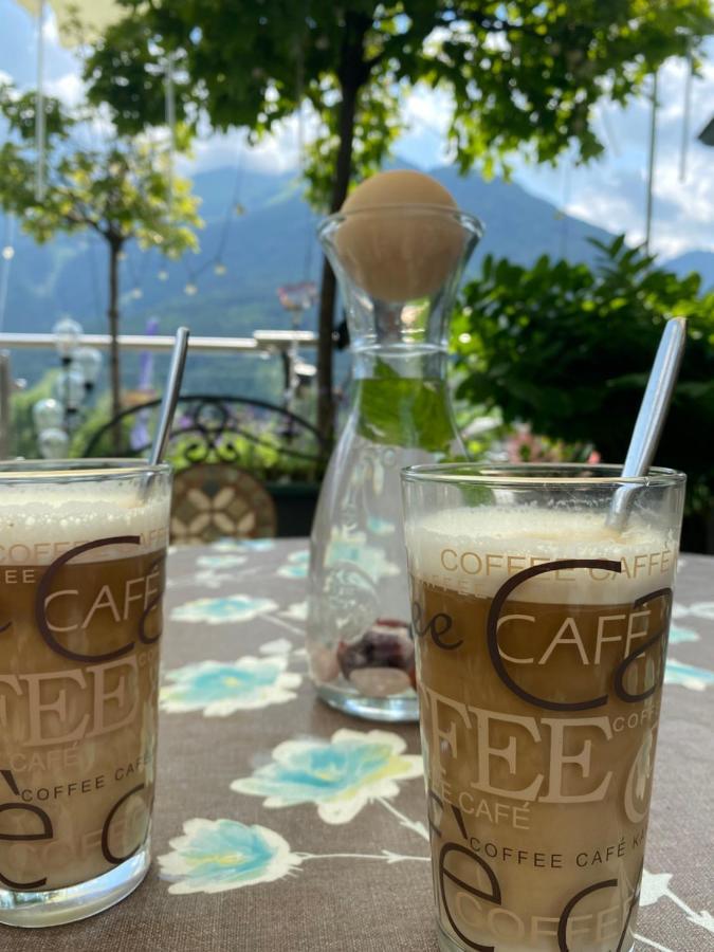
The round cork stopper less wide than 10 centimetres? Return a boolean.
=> true
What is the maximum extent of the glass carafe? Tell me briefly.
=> Maybe 25.8 centimetres.
